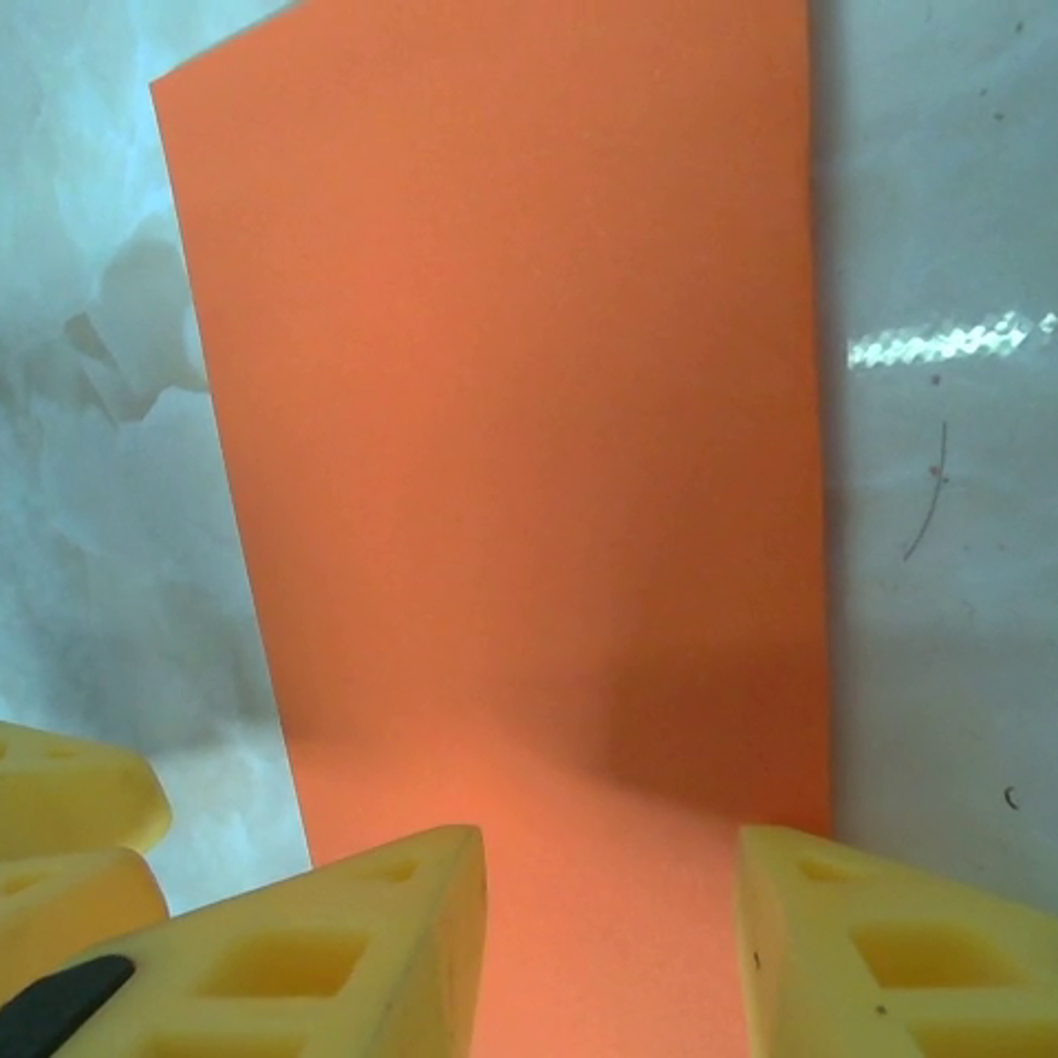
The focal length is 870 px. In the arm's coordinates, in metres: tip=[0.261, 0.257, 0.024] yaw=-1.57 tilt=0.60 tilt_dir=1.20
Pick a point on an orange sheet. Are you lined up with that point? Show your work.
Orange sheet: at (501, 247)
Going straight down, the gripper lands at: (684, 795)
Error right in the image ≈ -0.024 m
Error up in the image ≈ 0.065 m
Image right, in the arm's axes = (cos(yaw), sin(yaw)) = (cos(-1.57), sin(-1.57)) = (0.001, -1.000)
Image up, in the arm's axes = (-sin(yaw), cos(yaw)) = (1.000, 0.001)
Move = error right * image right + error up * image up = -0.024 * (0.001, -1.000) + 0.065 * (1.000, 0.001) = (0.065, 0.024) m
New position = tip + move = (0.261, 0.257) + (0.065, 0.024) = (0.326, 0.281) m
Distance to move = sqrt(0.065^2 + 0.024^2) = 0.069 m
Lined up (within 0.02 m)? 0.069 >= 0.02, so no
